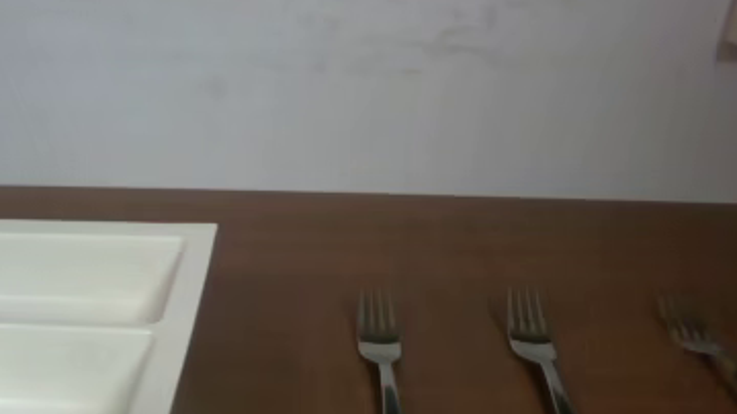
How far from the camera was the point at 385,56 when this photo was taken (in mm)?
596

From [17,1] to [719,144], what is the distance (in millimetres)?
631

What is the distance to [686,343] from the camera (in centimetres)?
45.3

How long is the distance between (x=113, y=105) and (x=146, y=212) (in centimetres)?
10.5

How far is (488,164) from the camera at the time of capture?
64.5 centimetres

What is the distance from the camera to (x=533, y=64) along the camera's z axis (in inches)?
24.05

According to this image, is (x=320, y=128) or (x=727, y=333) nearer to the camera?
(x=727, y=333)

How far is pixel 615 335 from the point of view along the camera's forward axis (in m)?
0.457

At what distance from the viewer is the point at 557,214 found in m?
0.628

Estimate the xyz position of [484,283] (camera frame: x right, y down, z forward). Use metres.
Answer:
(0.082, 0.057, 0.504)

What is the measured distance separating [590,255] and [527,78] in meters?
0.163

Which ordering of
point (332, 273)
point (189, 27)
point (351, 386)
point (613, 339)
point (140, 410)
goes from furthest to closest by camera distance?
point (189, 27) > point (332, 273) > point (613, 339) > point (351, 386) > point (140, 410)

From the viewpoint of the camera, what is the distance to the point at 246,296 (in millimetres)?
457

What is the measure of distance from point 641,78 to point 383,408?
0.407 metres

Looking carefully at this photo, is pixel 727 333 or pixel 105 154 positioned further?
pixel 105 154

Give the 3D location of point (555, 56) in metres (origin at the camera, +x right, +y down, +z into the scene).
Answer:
(0.154, -0.126, 0.609)

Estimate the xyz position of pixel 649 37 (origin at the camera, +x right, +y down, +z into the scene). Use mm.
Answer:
(229, -139, 611)

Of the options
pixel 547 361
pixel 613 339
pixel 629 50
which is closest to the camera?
pixel 547 361

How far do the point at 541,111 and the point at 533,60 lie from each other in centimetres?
4.7

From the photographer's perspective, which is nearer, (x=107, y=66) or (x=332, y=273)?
(x=332, y=273)

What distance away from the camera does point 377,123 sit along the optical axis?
24.39 inches

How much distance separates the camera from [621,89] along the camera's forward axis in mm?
627

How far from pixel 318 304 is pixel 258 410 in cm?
11.6
